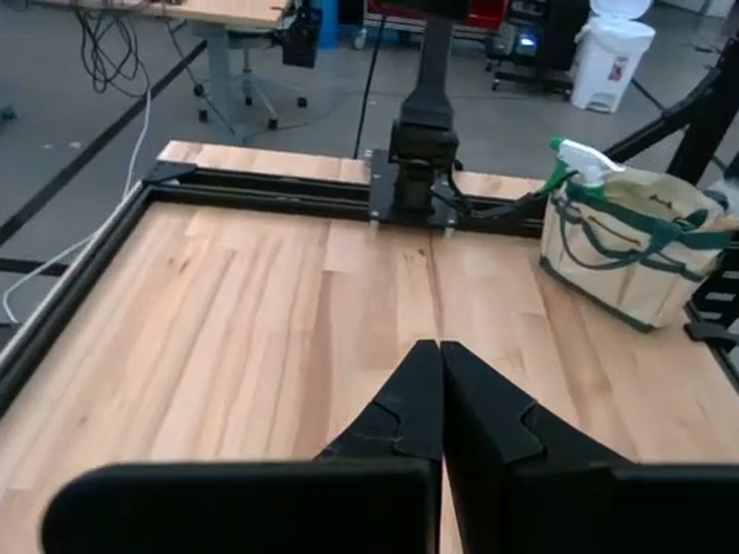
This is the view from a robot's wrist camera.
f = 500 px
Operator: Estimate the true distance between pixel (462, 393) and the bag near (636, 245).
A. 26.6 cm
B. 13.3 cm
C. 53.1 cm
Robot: C. 53.1 cm
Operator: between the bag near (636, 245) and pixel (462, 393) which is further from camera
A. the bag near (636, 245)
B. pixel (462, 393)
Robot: A. the bag near (636, 245)
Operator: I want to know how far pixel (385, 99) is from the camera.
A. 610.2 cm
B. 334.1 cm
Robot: B. 334.1 cm
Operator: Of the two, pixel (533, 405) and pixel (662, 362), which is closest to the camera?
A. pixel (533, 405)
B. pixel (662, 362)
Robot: A. pixel (533, 405)
